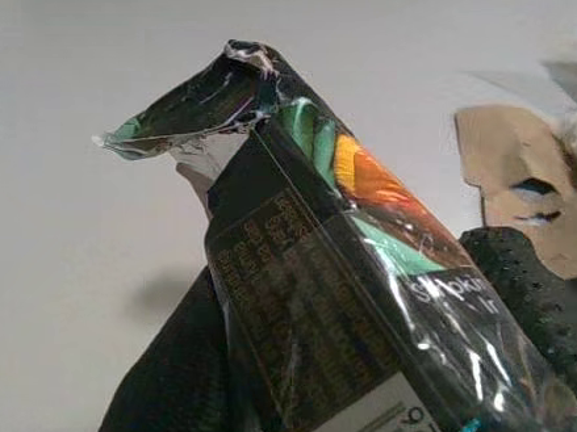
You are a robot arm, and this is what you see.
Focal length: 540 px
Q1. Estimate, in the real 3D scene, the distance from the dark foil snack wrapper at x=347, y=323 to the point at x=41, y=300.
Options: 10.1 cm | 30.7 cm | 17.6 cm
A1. 17.6 cm

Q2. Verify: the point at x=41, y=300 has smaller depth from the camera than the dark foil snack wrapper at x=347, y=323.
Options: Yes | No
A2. No

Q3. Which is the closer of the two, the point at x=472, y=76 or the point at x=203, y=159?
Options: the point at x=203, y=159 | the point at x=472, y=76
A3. the point at x=203, y=159

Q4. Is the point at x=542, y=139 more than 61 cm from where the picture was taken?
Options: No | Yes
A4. No

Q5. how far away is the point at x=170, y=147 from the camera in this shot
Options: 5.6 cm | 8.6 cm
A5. 8.6 cm

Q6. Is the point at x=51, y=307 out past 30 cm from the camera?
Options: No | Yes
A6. No

